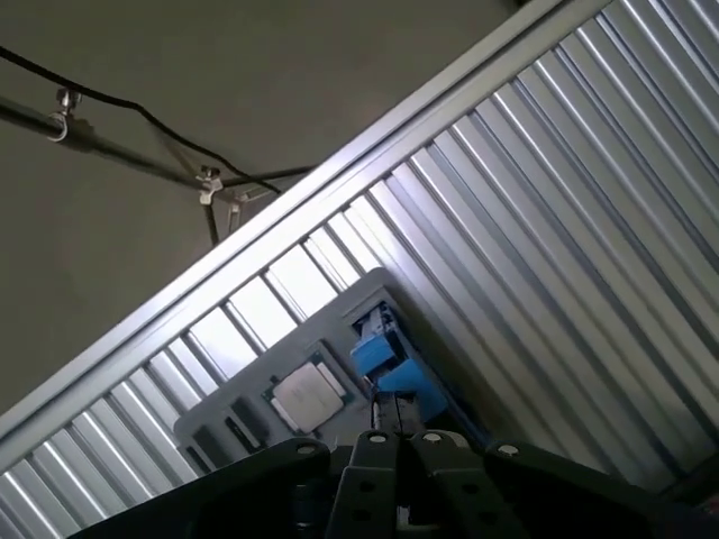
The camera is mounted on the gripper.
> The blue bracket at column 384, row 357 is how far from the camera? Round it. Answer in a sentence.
The z-distance from the camera to the blue bracket at column 384, row 357 is 18 cm.
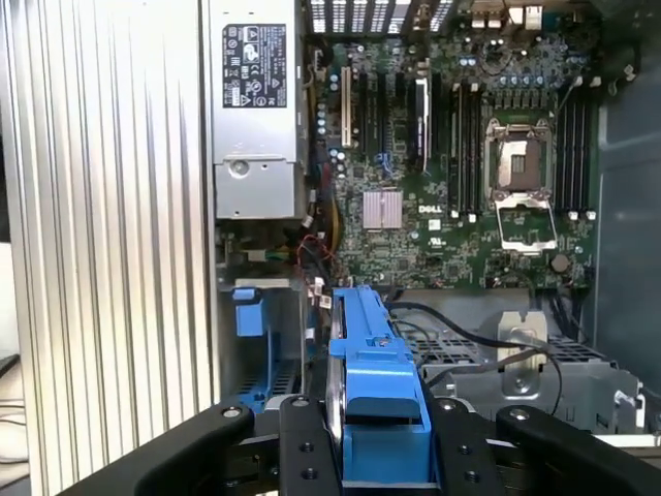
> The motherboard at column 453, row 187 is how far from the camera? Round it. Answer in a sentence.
The z-distance from the camera to the motherboard at column 453, row 187 is 46 cm.
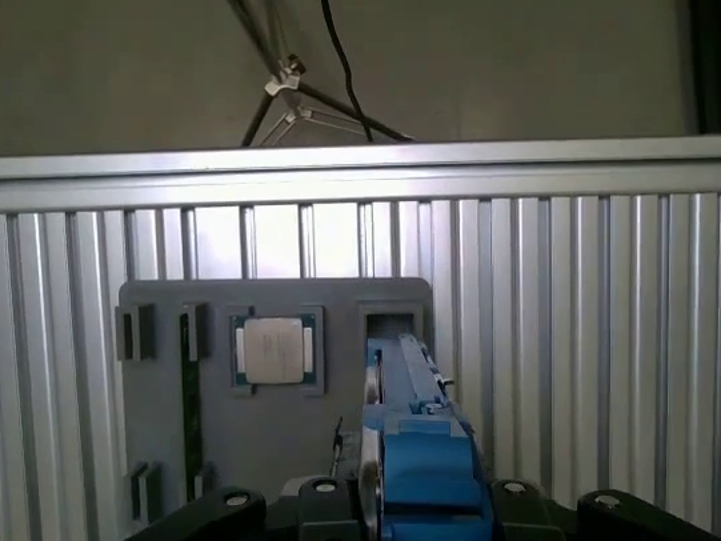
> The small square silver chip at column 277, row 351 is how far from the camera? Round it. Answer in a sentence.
The z-distance from the camera to the small square silver chip at column 277, row 351 is 33 cm.
